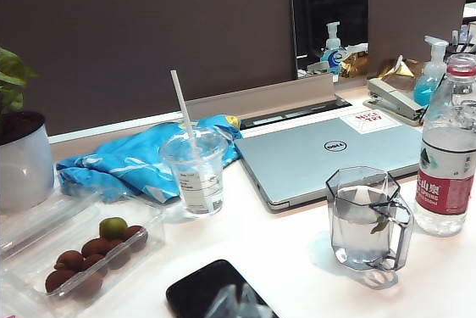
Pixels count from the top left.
Prompt: Give the along-axis distance from the fingertip plane to the mug.
Response: 25.9 cm

Prompt: Is the mug leftwards compared to the claw?
Response: no

Prompt: Are my finger tips less than 55 cm off from the bottle?
Response: yes

